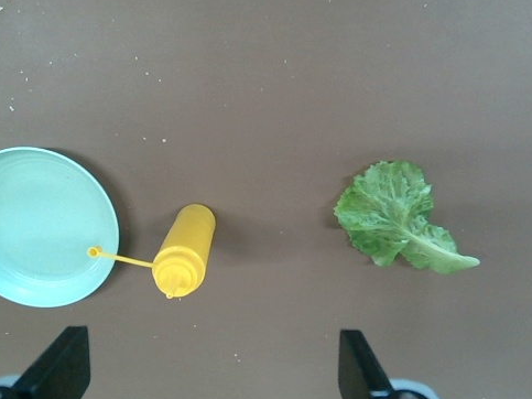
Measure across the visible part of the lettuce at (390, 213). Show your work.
Actual span: about 14.0 cm
Opposite edges: (363, 171), (425, 268)
Span in pixels = sqrt((425 - 363)^2 + (268 - 171)^2) = 115 px
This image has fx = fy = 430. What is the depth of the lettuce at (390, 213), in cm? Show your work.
Depth = focal length * actual span / span in pixels = 430 * 14.0 / 115 = 52.3 cm
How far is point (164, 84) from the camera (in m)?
0.479
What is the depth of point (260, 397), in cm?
57.3
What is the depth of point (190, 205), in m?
0.510
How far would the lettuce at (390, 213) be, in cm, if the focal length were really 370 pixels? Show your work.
Depth = focal length * actual span / span in pixels = 370 * 14.0 / 115 = 45.0 cm
